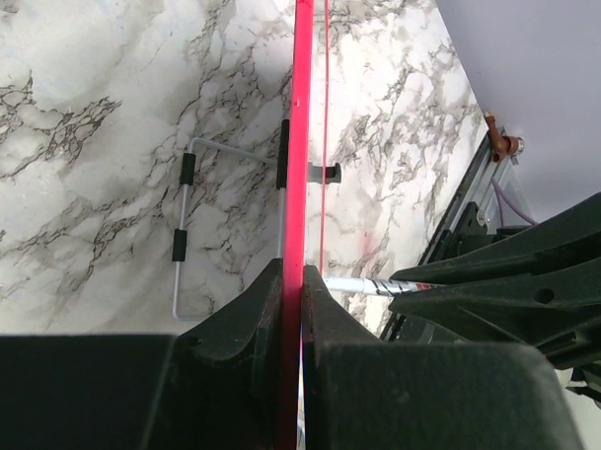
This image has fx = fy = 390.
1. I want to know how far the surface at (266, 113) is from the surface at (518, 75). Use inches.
20.7 inches
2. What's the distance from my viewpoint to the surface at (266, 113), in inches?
15.3 inches
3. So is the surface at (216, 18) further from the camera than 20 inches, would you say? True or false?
false
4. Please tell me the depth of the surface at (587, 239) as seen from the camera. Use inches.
7.5 inches
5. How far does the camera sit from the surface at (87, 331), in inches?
10.8 inches
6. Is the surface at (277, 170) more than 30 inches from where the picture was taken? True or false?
false
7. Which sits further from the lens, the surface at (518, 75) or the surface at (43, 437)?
the surface at (518, 75)
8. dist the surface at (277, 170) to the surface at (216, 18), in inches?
6.0 inches
